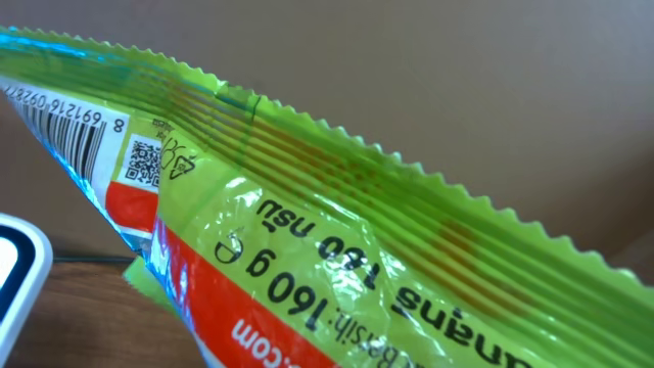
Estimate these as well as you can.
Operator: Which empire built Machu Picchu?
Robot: The Inca Empire built Machu Picchu.
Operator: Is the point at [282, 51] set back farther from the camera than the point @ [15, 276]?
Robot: yes
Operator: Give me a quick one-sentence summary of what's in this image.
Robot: A shiny plastic food packet with a crimped, zigzag-cut edge fills much of the view, printed with a barcode, a QR code and upside-down text, with a wood-look surface and part of a white object behind it.
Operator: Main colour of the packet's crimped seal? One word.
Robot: Green
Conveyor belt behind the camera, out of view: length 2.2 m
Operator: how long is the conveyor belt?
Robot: 2.2 m
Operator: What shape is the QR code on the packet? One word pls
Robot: Square
